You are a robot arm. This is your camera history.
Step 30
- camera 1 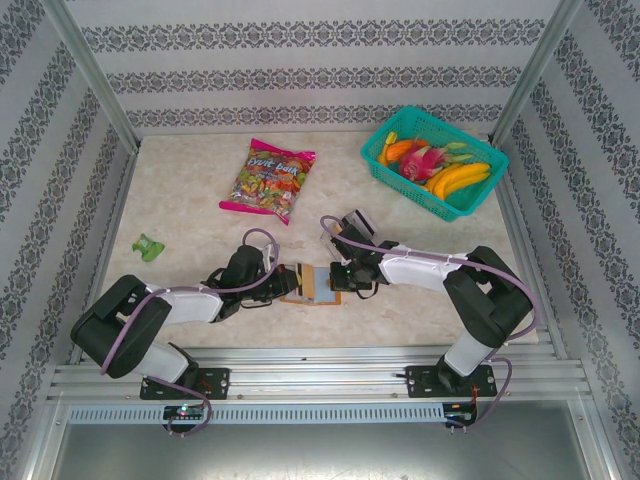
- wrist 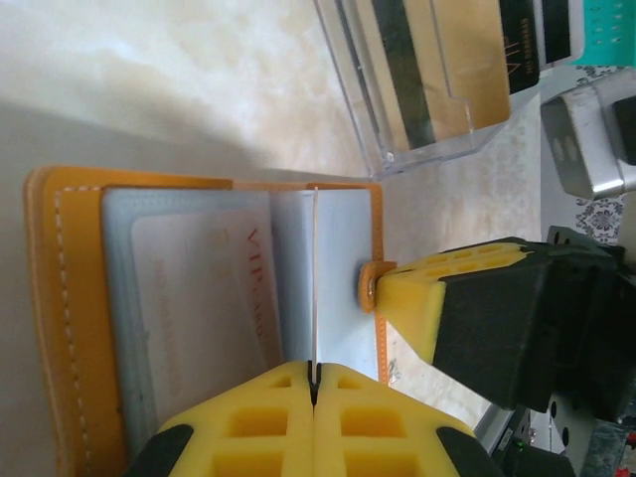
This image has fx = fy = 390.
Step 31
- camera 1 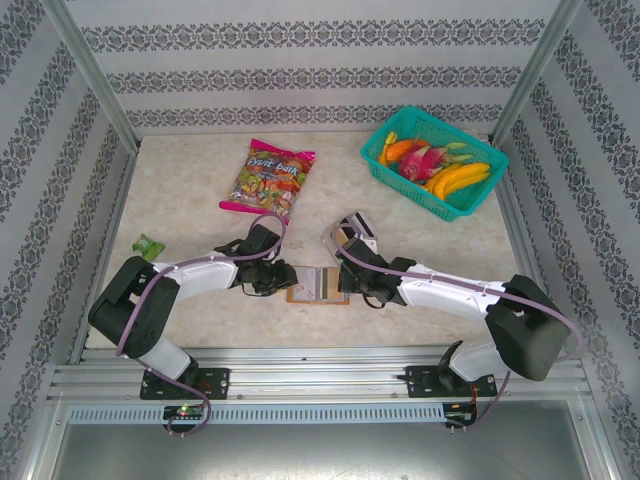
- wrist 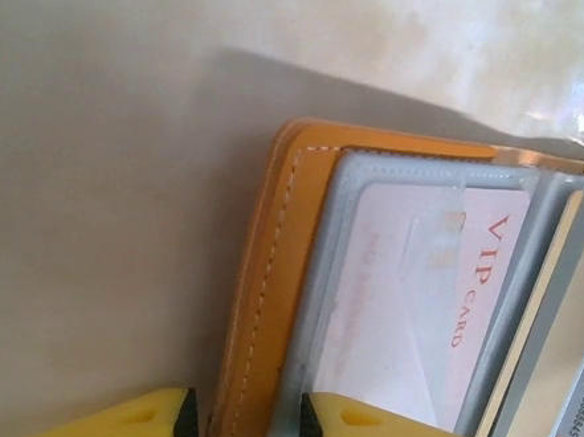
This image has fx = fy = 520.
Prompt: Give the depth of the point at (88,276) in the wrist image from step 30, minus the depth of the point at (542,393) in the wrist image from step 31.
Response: -0.083 meters.

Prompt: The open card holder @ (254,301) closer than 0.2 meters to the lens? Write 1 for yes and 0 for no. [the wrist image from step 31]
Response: 1

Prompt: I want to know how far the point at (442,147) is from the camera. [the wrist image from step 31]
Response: 0.096 meters.

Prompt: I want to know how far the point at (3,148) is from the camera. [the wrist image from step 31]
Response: 0.065 meters.

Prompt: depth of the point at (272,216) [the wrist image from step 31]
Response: 0.078 meters.

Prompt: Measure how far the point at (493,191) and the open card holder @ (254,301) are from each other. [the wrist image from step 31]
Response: 0.055 meters.

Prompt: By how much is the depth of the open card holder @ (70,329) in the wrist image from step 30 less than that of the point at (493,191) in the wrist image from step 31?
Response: 0.035 meters.

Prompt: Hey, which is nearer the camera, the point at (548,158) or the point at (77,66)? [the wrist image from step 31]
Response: The point at (77,66).

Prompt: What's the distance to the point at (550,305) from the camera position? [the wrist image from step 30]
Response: 0.140 meters.

